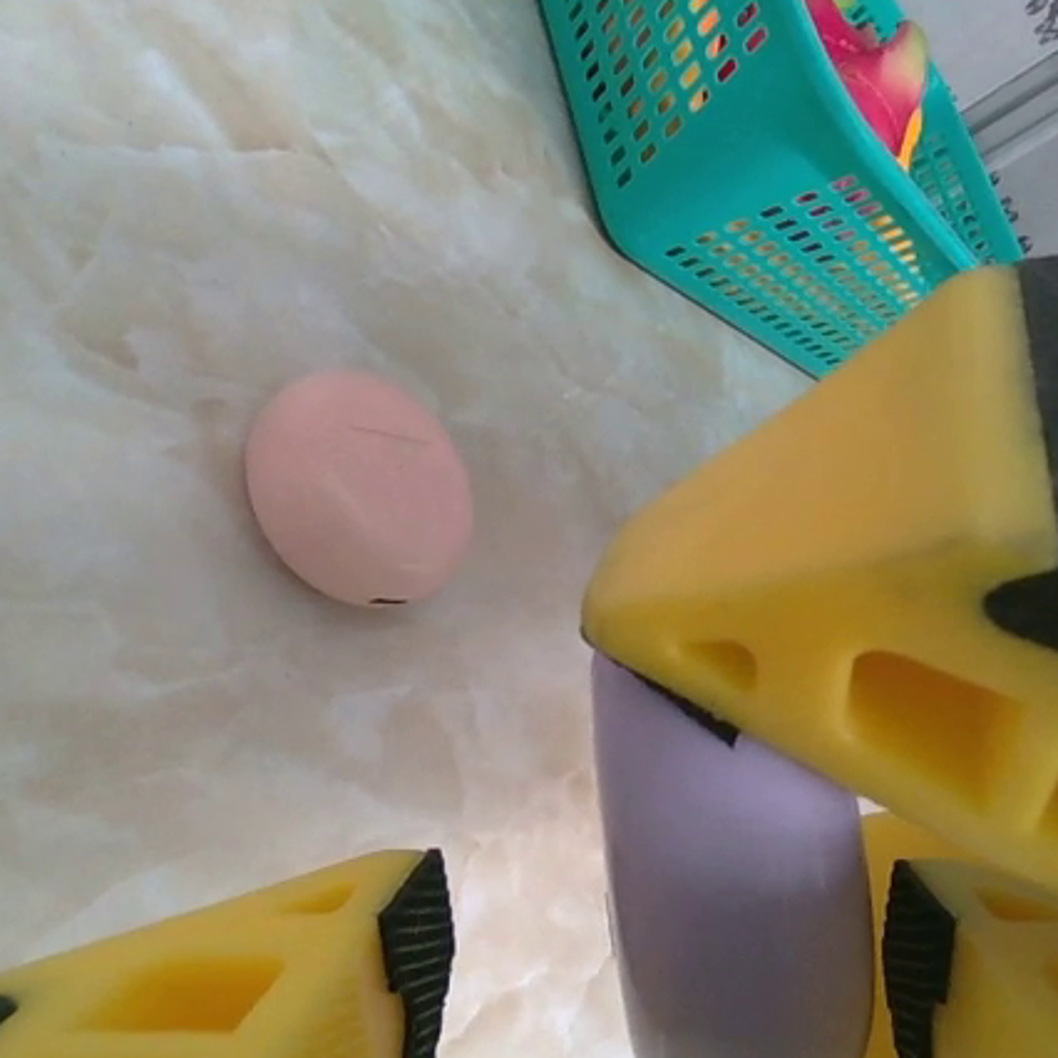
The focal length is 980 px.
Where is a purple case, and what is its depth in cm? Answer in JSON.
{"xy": [736, 855], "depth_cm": 6.9}
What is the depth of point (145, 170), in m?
0.20
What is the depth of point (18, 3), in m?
0.19
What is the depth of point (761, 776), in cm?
7.0
